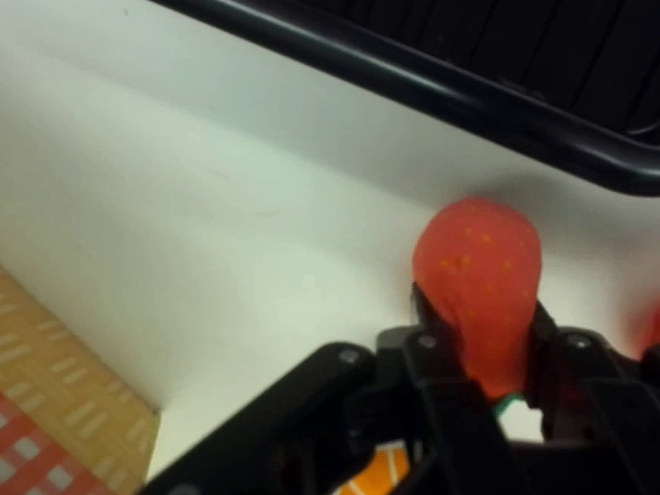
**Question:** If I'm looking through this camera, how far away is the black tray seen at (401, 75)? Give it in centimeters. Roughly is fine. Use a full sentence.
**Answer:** The distance between the lens and the black tray seen at (401, 75) is 15 centimeters.

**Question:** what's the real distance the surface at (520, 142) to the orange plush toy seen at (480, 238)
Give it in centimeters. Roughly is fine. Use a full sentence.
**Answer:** Between the surface at (520, 142) and the orange plush toy seen at (480, 238), the distance is 3 centimeters.

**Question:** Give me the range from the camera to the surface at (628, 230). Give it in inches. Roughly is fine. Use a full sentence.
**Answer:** The range from the camera to the surface at (628, 230) is 7 inches.

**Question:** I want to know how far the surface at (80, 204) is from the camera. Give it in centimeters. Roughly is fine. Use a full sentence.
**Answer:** The camera is separated from the surface at (80, 204) by 20 centimeters.

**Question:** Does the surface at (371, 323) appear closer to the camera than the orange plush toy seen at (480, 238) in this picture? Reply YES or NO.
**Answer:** NO.

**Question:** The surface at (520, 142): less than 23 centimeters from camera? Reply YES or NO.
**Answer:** YES.

